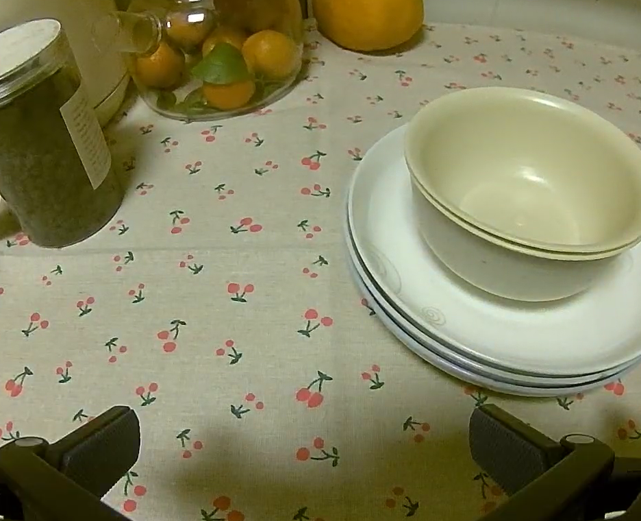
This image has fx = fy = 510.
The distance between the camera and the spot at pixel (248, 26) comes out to 35 centimeters.
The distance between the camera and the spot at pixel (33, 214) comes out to 26 centimeters.
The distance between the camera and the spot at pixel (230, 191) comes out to 30 centimeters.
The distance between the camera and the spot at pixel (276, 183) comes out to 31 centimeters.
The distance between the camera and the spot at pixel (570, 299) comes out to 22 centimeters.
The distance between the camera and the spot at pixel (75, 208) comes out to 27 centimeters.
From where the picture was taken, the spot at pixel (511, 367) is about 19 centimeters away.
